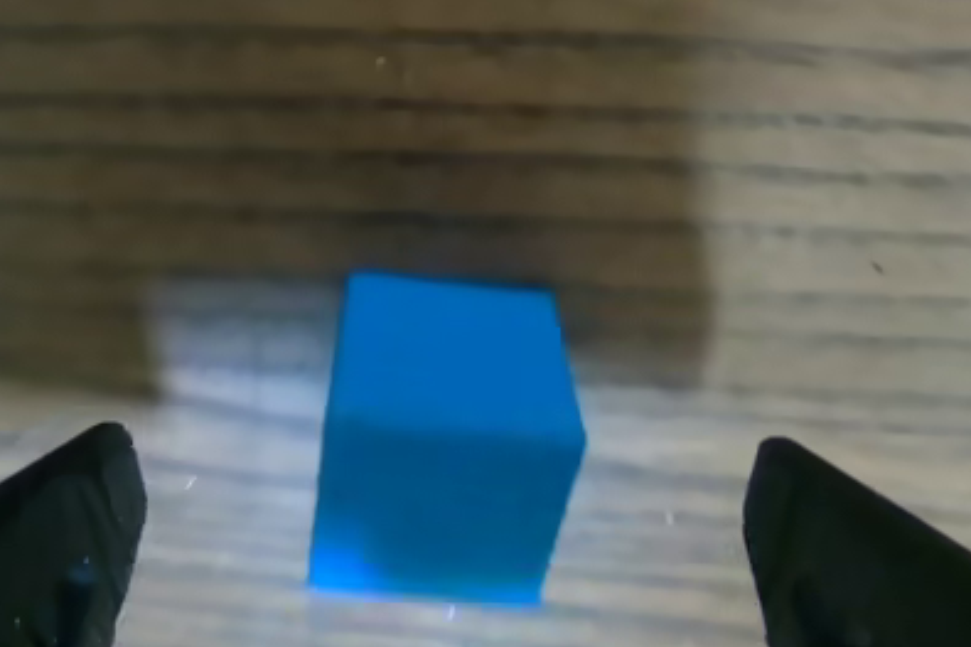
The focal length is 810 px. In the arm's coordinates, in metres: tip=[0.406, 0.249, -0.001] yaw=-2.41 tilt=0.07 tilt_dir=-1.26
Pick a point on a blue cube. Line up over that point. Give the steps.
Blue cube: at (448, 439)
Spot straight below the gripper: (441, 474)
Error right in the image ~ 0.000 m
Error up in the image ~ 0.017 m
Image right, in the arm's axes = (cos(yaw), sin(yaw)) = (cos(-2.41), sin(-2.41)) = (-0.744, -0.668)
Image up, in the arm's axes = (-sin(yaw), cos(yaw)) = (0.668, -0.744)
Move = error right * image right + error up * image up = 0.000 * (-0.744, -0.668) + 0.017 * (0.668, -0.744) = (0.011, -0.013) m
Goal = tip + move = (0.406, 0.249) + (0.011, -0.013) = (0.417, 0.236) m
Length of the move = sqrt(0.011**2 + (-0.013)**2) = 0.017 m
Lined up before moving (within 0.02 m)? 0.017 < 0.02, so yes
